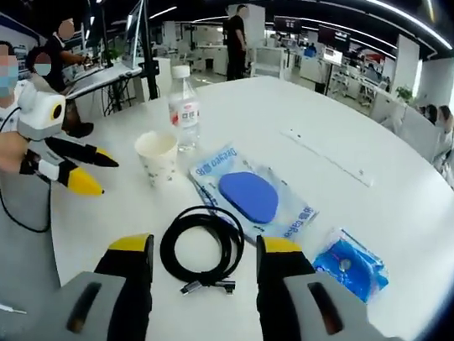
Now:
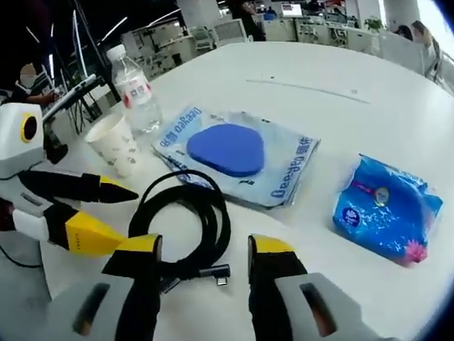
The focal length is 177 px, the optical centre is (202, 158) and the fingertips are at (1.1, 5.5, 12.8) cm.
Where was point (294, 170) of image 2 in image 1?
[294, 231]
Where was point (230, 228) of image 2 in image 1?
[240, 258]
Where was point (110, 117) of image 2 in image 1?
[159, 132]
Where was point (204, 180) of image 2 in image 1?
[229, 217]
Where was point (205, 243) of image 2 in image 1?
[220, 266]
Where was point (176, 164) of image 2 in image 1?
[208, 195]
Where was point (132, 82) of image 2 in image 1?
[187, 106]
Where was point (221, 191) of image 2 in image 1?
[239, 229]
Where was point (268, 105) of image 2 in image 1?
[289, 165]
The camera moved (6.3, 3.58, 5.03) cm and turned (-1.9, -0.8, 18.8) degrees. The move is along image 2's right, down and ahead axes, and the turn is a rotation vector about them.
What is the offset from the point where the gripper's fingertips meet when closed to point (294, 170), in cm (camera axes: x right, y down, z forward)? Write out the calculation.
In image 1: (294, 231)
Lens distortion: too large to triangulate
Depth ≈ 15.5 cm
Right of the camera ≈ 9.0 cm
Down from the camera ≈ 1.2 cm
Offset = (right, down, depth) - fingertips = (9.0, 1.2, 15.5) - (1.1, 5.5, 12.8) = (7.9, -4.3, 2.7) cm
Between the fingers? no
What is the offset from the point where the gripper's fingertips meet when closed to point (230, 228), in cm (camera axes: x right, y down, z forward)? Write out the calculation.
In image 1: (240, 258)
Lens distortion: too large to triangulate
Depth ≈ 14.6 cm
Right of the camera ≈ 2.5 cm
Down from the camera ≈ 6.1 cm
Offset = (right, down, depth) - fingertips = (2.5, 6.1, 14.6) - (1.1, 5.5, 12.8) = (1.4, 0.6, 1.8) cm
Between the fingers? no
